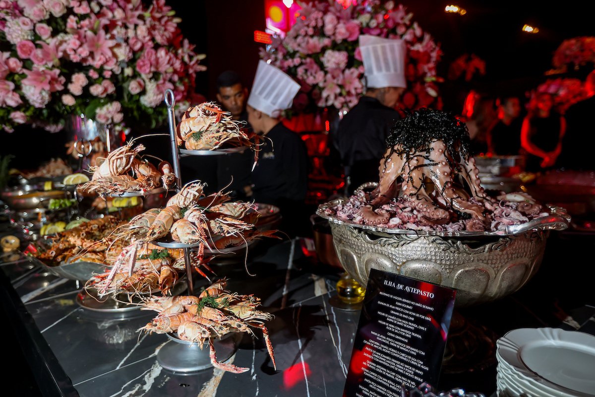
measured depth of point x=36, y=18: 1.45 m
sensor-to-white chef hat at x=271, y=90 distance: 2.18 m
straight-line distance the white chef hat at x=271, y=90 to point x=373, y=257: 1.39 m
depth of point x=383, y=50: 2.01 m
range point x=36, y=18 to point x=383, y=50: 1.26 m
